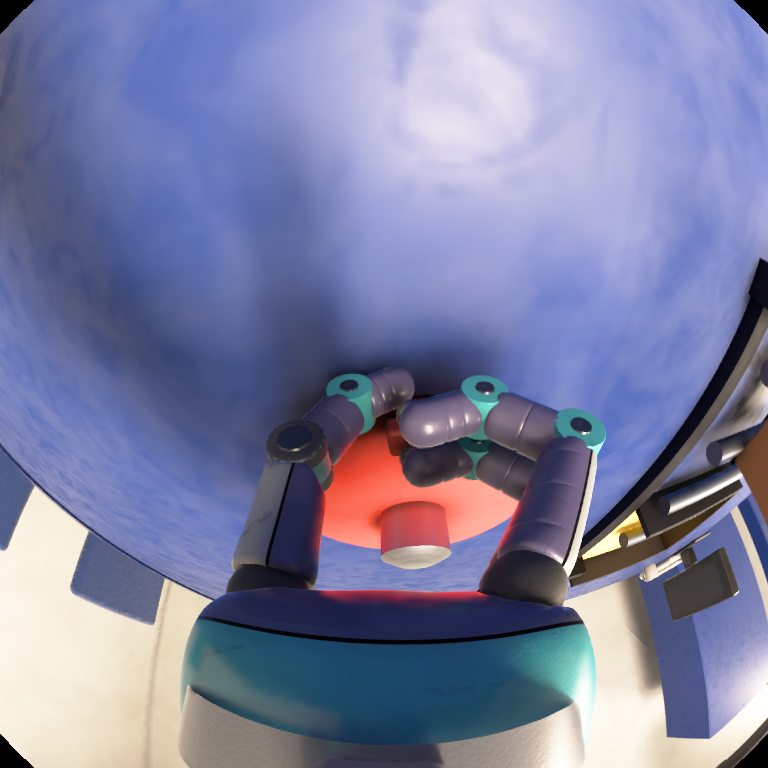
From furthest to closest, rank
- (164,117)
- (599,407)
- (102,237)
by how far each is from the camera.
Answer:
(599,407)
(102,237)
(164,117)

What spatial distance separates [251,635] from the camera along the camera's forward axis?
0.031m

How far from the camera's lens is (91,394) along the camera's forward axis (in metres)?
0.128

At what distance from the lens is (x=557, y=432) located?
0.221 feet

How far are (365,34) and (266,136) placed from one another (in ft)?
0.134

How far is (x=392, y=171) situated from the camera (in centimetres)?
7.4

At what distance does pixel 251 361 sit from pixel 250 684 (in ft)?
0.362

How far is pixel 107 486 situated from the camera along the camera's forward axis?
0.681ft

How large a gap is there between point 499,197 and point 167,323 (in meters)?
0.127

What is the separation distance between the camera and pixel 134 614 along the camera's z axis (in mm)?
648

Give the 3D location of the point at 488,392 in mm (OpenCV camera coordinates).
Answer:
(28, 2, 81)

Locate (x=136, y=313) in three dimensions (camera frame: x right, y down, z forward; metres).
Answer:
(-0.102, -0.029, 0.098)

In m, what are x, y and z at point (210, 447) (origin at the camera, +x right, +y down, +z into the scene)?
(-0.097, 0.036, 0.155)

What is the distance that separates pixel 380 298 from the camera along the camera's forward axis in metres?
0.101

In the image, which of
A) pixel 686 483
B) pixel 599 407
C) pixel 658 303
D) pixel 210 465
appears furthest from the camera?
pixel 686 483

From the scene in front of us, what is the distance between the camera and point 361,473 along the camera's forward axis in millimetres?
130

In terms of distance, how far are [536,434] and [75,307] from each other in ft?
0.620

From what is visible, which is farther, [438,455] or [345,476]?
[345,476]

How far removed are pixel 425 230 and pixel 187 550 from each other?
43.7 centimetres

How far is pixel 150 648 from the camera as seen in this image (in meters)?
1.231

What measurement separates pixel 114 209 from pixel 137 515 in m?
0.323

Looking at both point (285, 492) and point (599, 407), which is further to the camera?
point (599, 407)
